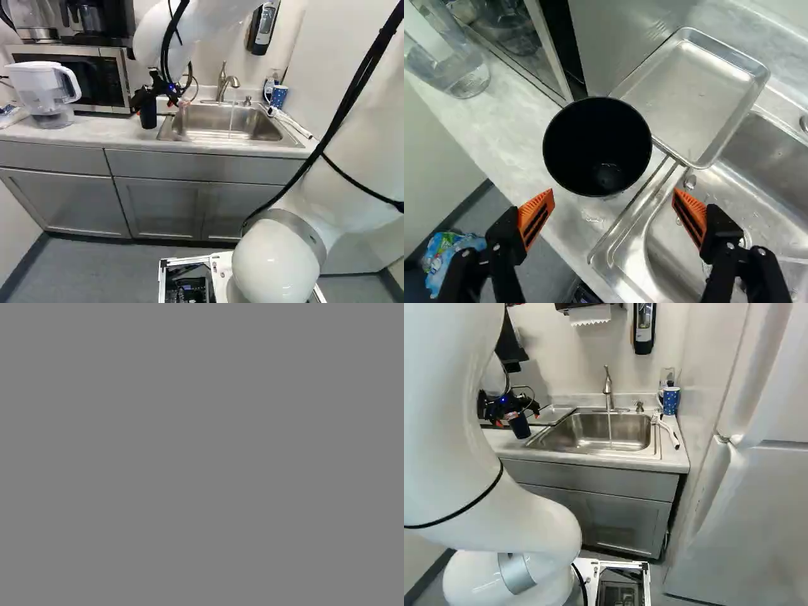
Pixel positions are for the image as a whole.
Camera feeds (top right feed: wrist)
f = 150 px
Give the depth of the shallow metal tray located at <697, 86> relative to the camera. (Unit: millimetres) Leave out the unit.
345
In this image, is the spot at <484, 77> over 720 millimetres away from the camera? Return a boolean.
false
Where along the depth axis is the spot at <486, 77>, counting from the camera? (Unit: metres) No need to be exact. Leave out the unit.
0.34
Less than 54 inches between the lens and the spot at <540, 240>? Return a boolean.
true
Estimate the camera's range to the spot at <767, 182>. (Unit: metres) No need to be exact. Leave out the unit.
0.42
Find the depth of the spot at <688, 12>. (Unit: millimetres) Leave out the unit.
360
